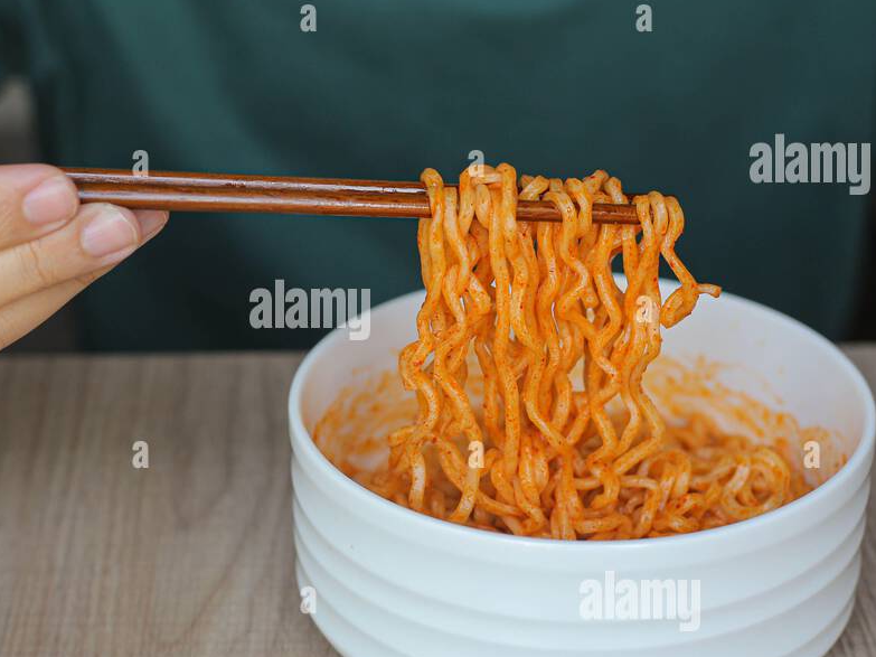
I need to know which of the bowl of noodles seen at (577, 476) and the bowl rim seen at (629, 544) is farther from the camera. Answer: the bowl of noodles
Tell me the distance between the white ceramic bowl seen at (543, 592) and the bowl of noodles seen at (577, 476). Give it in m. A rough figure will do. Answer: 0.09 m
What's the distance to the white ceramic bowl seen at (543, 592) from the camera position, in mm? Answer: 457 mm
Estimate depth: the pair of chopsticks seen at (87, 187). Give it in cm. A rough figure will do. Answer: 49 cm
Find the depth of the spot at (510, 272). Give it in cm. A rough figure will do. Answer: 52 cm
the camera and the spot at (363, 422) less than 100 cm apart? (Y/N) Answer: Y
